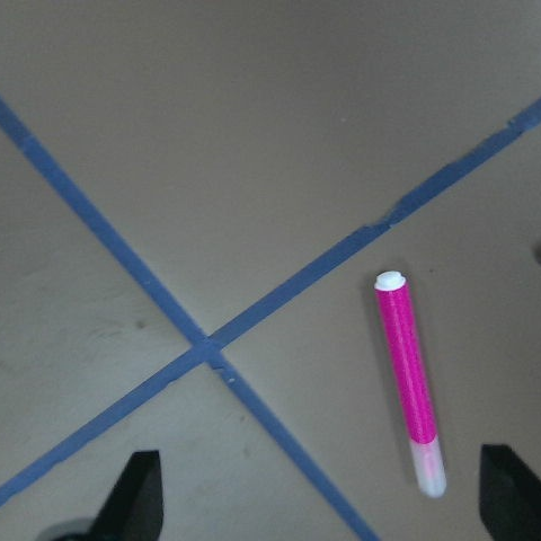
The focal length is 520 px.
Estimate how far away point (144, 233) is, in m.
0.263
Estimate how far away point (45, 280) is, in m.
0.269
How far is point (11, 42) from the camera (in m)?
0.237
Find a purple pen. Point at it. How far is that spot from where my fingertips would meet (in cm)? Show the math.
Where the fingertips would meet: pixel (316, 459), depth: about 16.0 cm
Purple pen: pixel (392, 287), depth: about 25.8 cm
Forward = object depth - fingertip depth = 25.8 - 16.0 = 9.8 cm
Right of the fingertips: about 4.4 cm
Down from the fingertips: about -4.9 cm
Straight-line distance = sqrt(forward^2 + right^2 + down^2) = sqrt(9.8^2 + 4.4^2 + (-4.9)^2) = 11.8 cm
